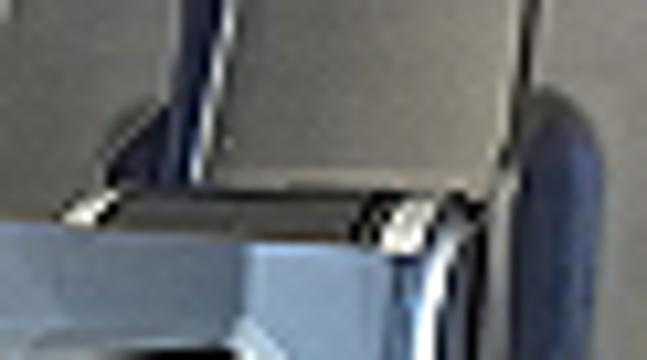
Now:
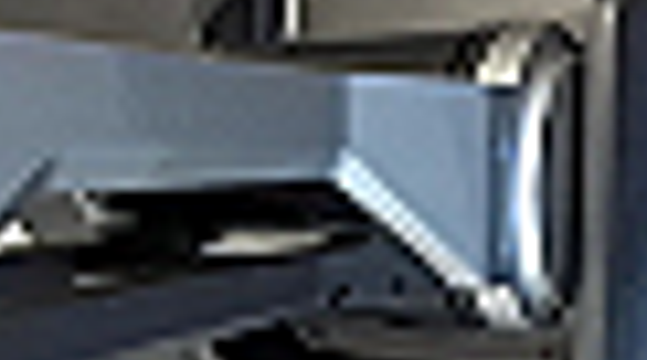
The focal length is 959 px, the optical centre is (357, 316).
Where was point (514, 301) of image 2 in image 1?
out of view
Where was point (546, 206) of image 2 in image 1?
out of view
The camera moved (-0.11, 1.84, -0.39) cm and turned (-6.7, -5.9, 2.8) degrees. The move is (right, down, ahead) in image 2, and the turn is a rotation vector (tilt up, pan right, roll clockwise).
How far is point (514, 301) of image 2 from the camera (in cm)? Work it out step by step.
Same point in image 1: out of view, so can't triangulate
Estimated depth ≈ 35.7 cm
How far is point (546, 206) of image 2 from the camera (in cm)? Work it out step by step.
Same point in image 1: out of view, so can't triangulate
Estimated depth ≈ 35.1 cm
